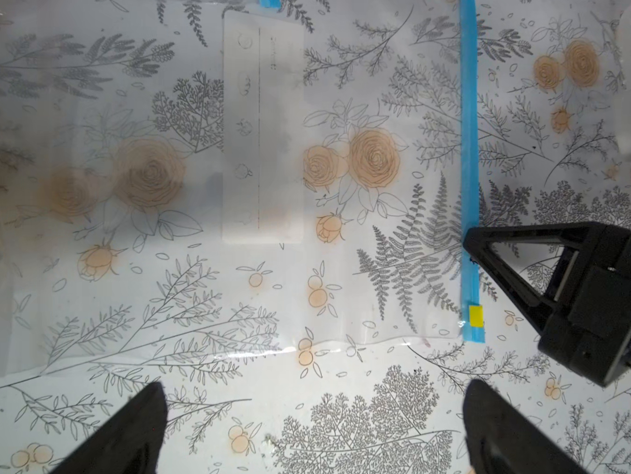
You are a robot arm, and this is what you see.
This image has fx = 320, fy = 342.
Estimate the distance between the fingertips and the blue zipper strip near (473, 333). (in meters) 0.187 meters
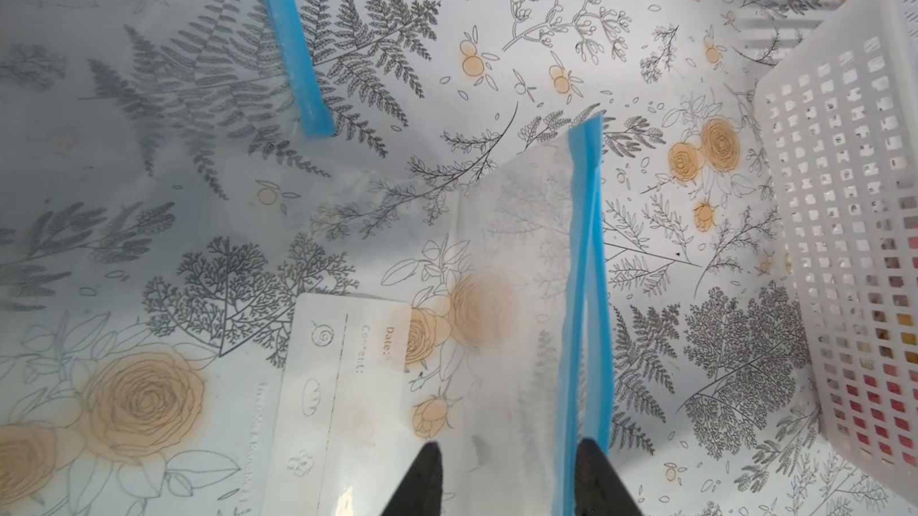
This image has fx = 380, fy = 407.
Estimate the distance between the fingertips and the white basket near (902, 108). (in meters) 0.257 meters
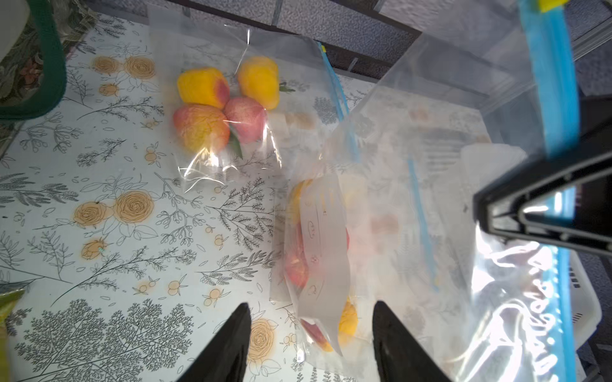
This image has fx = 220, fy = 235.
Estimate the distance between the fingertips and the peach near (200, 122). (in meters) 0.256 meters
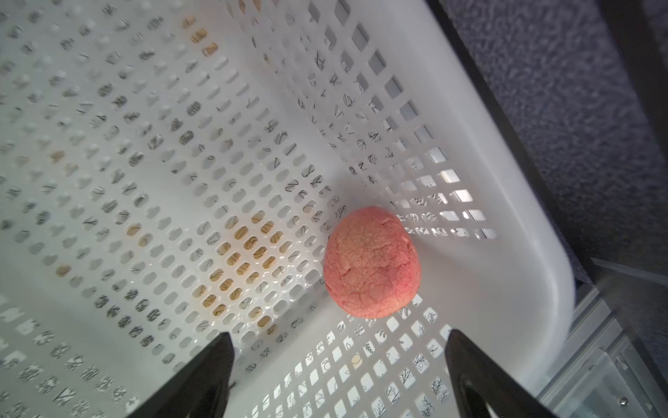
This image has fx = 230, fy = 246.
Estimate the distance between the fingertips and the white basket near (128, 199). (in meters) 0.163 meters
